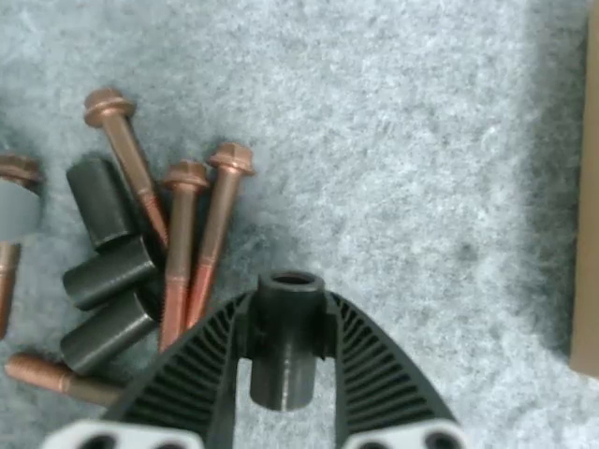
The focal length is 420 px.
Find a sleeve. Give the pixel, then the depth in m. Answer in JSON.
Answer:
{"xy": [285, 359], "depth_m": 0.116}

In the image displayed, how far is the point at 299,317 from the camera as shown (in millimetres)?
116

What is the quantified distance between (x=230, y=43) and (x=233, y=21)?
1.1 centimetres

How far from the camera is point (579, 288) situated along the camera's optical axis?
0.498 ft

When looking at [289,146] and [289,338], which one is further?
[289,146]

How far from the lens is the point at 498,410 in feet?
0.50

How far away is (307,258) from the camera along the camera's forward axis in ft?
0.54

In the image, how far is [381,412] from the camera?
0.273 ft

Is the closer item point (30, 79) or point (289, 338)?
point (289, 338)

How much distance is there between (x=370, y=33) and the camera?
0.18m

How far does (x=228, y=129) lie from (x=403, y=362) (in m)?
0.12

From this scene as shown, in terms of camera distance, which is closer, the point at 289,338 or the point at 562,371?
the point at 289,338

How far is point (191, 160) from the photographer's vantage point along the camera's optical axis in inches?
6.95

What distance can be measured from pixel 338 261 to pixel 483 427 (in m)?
0.08

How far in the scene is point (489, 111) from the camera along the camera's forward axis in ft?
0.57

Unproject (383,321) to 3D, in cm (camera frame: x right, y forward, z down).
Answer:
(2.8, 16.0, 3.7)

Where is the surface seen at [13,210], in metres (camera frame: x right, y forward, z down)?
(-0.114, 0.162, -0.005)

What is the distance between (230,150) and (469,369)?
0.12 meters
